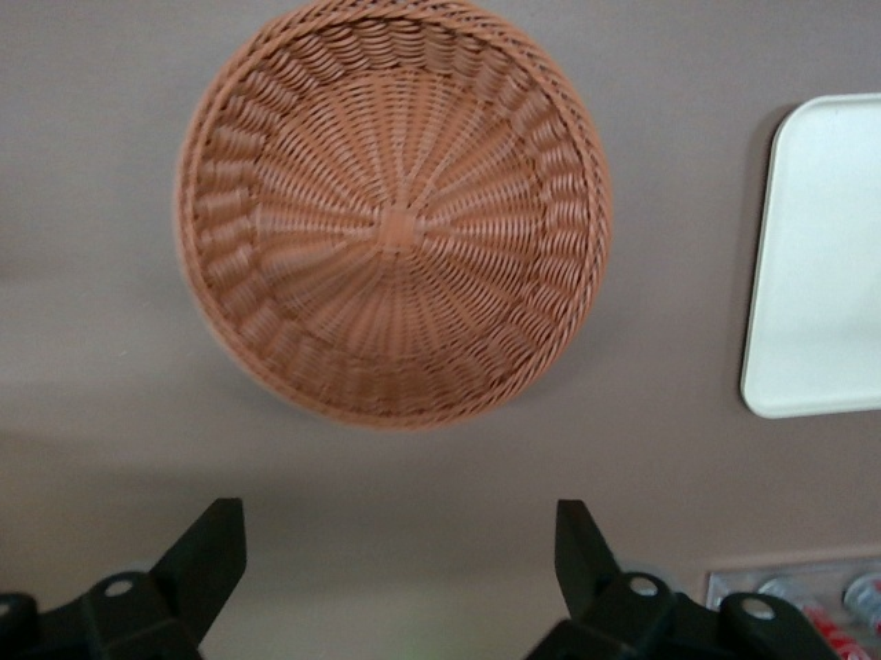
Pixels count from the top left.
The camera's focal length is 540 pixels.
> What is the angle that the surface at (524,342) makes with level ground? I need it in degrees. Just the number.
58
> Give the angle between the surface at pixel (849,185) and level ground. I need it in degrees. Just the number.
0
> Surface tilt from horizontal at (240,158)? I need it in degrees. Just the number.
60
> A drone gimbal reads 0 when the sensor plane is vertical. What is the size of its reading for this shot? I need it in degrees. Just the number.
72
